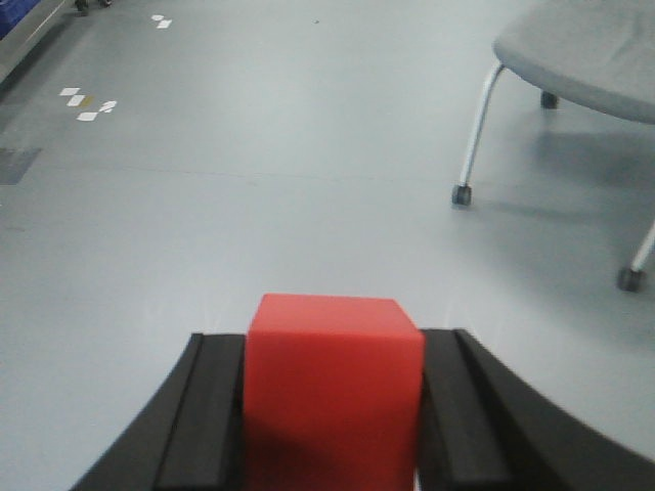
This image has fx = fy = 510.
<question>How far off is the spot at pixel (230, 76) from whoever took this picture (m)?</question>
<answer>2.057 metres</answer>
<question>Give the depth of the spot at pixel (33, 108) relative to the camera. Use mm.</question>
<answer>2075 millimetres</answer>
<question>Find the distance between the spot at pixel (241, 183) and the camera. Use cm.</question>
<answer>153.0 centimetres</answer>
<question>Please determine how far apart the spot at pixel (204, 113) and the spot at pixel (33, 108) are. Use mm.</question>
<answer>814 millimetres</answer>
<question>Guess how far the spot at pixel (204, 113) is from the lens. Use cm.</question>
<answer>181.5 centimetres</answer>
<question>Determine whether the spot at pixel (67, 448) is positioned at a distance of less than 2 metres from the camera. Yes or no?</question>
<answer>yes</answer>
